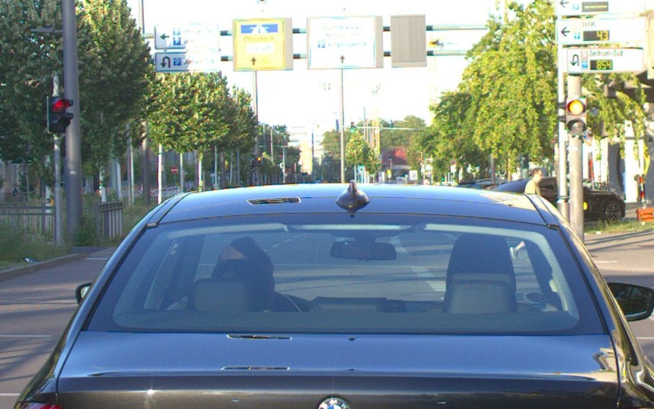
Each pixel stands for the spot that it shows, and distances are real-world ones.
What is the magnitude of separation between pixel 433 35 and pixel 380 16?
2.03 metres

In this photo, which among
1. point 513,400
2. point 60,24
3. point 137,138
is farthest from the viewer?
point 137,138

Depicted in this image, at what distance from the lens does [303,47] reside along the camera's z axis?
75.2 m

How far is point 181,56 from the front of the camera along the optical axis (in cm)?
7526

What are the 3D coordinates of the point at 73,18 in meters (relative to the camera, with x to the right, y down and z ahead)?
(-6.33, -4.61, 51.34)

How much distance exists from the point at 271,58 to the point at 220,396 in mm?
70770

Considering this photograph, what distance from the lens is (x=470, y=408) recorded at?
15.0 feet

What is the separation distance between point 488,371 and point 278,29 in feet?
231

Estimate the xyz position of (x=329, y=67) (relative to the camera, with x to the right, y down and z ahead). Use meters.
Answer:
(0.08, -4.95, 74.82)

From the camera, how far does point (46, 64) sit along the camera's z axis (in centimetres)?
5152

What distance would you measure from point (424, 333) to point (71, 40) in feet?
154

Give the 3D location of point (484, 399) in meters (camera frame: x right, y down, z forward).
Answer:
(0.35, 0.43, 4.52)

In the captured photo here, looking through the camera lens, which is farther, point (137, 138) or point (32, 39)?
point (137, 138)

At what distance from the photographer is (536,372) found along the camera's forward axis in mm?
4673

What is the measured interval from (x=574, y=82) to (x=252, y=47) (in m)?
25.8

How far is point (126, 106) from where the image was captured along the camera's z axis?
6260 centimetres

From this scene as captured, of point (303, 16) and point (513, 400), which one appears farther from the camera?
point (303, 16)

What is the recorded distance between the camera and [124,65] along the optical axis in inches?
2434

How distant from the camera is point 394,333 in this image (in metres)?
5.11

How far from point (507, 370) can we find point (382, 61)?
70.4m

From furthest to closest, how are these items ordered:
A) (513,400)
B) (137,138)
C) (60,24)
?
(137,138)
(60,24)
(513,400)

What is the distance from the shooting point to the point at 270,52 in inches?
2959
